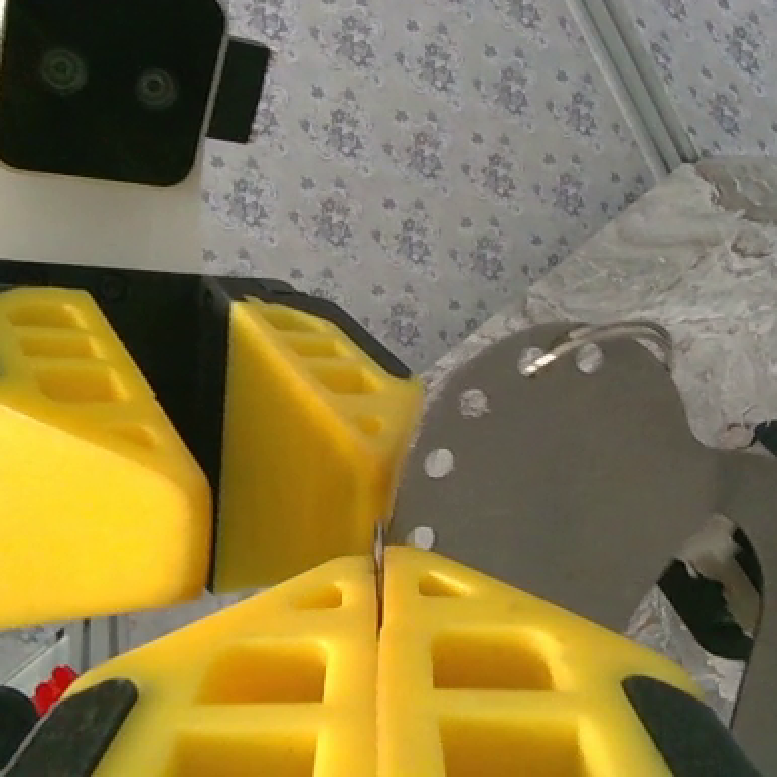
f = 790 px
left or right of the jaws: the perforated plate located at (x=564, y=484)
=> Right, I think.
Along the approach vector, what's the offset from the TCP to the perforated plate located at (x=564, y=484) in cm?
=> Around 2cm to go.
